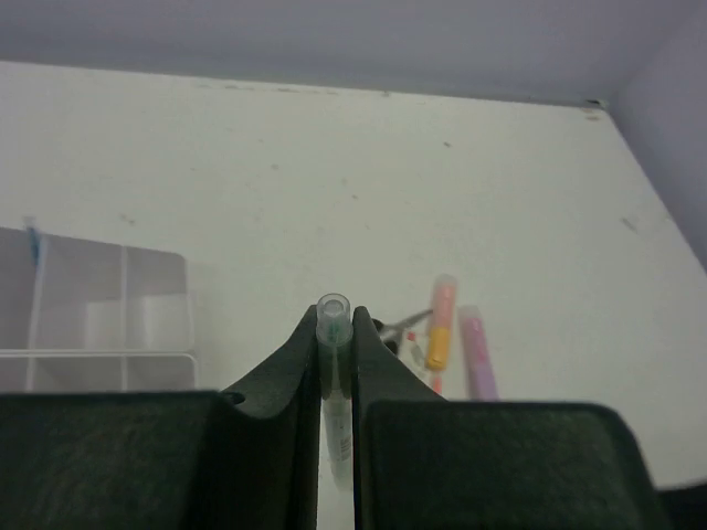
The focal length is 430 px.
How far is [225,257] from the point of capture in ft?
1.549

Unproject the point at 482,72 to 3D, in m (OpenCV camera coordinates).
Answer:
(0.205, -0.330, 0.720)

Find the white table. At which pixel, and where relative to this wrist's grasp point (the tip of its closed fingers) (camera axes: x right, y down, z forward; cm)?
(331, 166), offset (-3.0, -16.1, 42.9)

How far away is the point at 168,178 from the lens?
19.84 inches

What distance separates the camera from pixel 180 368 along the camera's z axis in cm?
34.7

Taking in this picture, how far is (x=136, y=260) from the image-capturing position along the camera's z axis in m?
0.365

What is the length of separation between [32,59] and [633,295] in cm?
86.5

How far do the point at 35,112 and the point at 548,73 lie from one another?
77.0 centimetres

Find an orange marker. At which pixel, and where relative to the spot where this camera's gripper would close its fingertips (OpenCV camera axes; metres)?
(442, 331), offset (0.099, 0.046, 0.327)

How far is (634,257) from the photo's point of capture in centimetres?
63.4

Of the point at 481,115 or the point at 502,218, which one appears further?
the point at 481,115

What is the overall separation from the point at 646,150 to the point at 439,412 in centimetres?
92.7

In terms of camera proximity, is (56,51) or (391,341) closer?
(391,341)

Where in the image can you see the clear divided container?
[99,314]

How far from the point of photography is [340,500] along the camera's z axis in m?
0.382

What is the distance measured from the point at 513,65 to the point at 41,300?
0.734m

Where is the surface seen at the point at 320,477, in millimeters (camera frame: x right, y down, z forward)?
(-36, 189, 387)

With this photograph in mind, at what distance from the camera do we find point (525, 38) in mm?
675

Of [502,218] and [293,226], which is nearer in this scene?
[293,226]

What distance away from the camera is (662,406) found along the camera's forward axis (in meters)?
0.516
